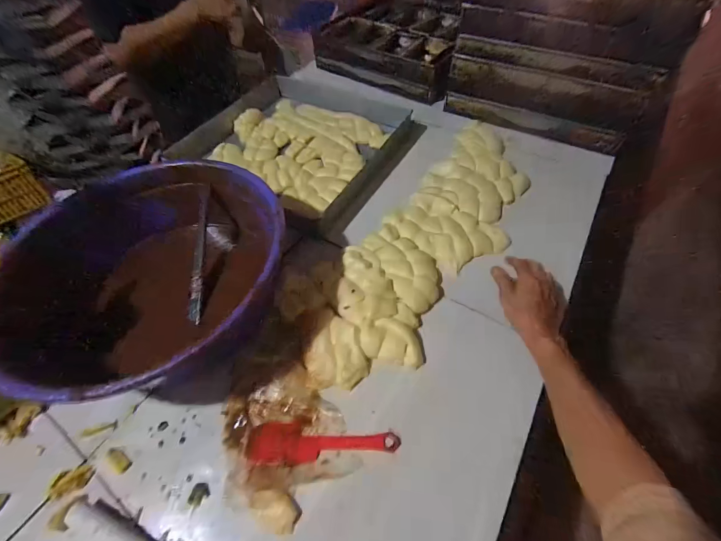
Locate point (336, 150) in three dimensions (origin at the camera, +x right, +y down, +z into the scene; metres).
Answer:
(-0.060, -0.307, 0.803)

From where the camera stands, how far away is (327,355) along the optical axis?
0.491m

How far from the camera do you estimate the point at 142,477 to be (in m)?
0.420

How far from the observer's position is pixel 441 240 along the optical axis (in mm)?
606

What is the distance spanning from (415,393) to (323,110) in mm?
796

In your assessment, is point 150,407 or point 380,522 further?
point 150,407

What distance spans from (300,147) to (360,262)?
1.391 ft

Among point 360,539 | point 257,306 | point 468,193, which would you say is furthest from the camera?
point 468,193

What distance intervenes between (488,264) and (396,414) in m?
0.282

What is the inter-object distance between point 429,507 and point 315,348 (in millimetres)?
253

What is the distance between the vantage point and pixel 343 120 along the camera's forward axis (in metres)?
0.859

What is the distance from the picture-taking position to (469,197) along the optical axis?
2.258 feet

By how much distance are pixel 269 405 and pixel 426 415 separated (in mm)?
222

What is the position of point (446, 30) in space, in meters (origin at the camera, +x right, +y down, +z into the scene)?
(0.263, -0.735, 0.964)

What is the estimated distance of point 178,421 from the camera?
46.3 centimetres

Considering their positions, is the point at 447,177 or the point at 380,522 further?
the point at 447,177

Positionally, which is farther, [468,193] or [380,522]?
[468,193]

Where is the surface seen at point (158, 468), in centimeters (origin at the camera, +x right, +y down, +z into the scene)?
(-27.2, 26.7, 42.5)

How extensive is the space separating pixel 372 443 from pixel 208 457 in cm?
22.3

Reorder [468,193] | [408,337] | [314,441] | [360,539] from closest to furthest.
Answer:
[360,539] → [314,441] → [408,337] → [468,193]

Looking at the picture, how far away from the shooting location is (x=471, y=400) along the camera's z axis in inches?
16.55

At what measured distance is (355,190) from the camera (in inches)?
26.76

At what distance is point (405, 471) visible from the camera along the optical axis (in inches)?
16.02
